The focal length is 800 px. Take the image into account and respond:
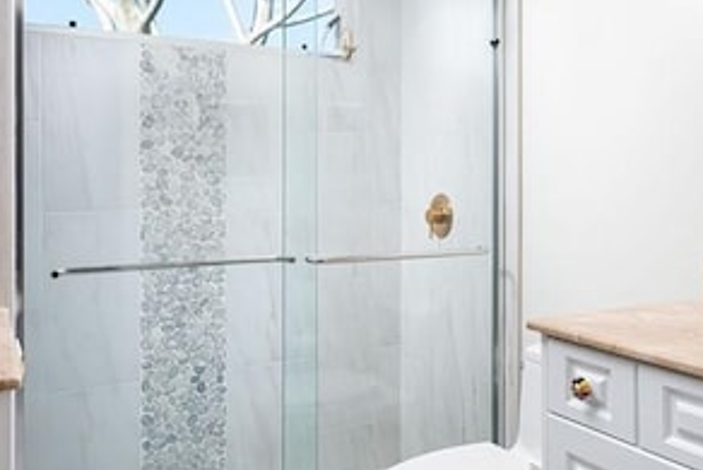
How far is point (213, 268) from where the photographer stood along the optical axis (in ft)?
8.84

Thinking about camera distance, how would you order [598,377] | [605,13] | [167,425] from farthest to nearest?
[167,425] → [605,13] → [598,377]

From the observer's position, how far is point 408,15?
2.72 m

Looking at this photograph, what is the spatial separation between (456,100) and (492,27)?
0.29m

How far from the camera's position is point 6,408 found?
4.75ft

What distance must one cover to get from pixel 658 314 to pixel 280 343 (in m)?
1.40

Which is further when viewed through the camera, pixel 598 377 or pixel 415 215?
pixel 415 215

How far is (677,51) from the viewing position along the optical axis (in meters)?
2.02

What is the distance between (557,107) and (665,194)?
567 mm

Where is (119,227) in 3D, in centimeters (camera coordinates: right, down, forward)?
(-69, -2, 261)

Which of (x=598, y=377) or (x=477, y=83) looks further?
(x=477, y=83)

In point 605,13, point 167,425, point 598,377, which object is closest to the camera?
point 598,377

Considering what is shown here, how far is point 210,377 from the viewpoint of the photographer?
2.74 meters

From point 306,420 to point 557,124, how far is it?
4.12 ft

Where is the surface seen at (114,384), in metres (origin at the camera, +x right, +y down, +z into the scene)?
(-0.73, 0.47, 2.66)

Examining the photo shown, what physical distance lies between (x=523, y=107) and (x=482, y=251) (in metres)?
0.53

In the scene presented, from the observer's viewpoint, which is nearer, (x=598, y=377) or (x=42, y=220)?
(x=598, y=377)

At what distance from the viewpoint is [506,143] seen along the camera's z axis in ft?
9.11

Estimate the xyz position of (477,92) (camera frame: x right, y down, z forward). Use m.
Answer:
(0.45, -0.50, 2.82)

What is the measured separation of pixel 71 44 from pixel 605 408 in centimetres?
194

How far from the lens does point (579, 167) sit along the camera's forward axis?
2.43 meters

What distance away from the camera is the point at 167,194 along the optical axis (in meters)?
2.65

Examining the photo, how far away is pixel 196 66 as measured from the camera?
265cm
